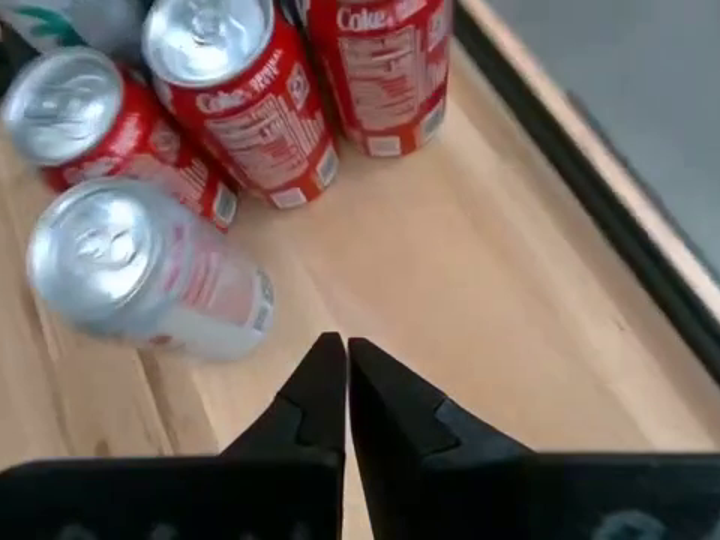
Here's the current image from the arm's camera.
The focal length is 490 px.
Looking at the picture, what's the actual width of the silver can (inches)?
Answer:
2.3
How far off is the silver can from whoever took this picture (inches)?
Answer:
6.7
